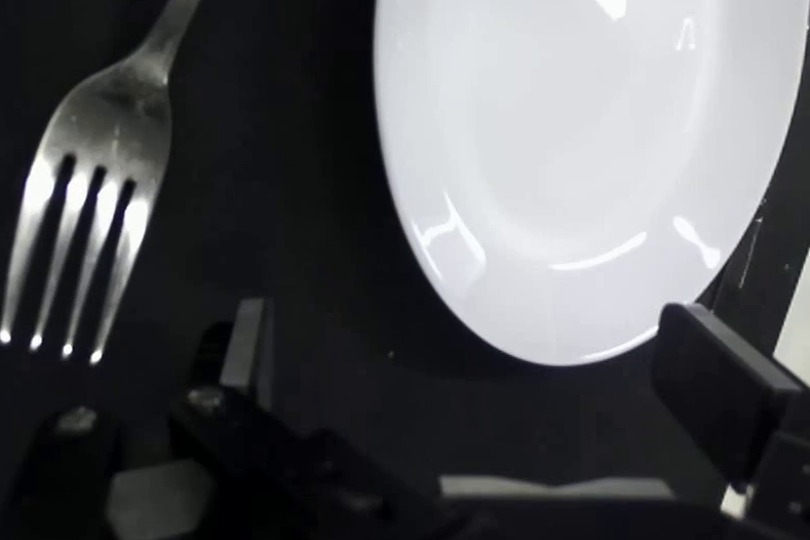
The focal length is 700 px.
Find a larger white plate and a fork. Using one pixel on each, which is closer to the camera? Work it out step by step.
Larger white plate: at (591, 14), depth ≈ 21.3 cm
Fork: at (108, 129), depth ≈ 14.4 cm
Compare the depths: 14.4 < 21.3
Answer: fork
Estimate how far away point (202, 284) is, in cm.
16.4
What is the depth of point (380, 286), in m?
0.193
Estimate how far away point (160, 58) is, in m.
0.146
